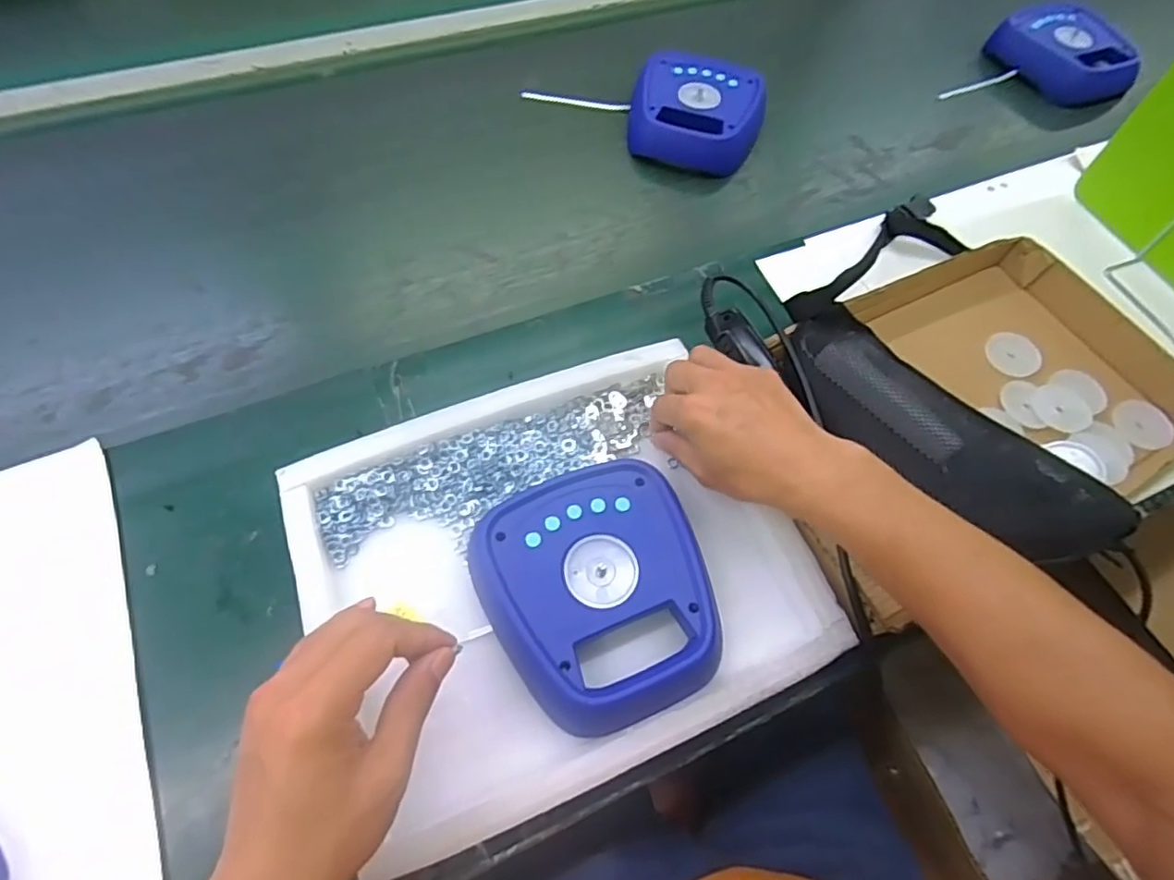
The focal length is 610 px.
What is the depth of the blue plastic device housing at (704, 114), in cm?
75.3
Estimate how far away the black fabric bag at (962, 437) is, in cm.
52.6
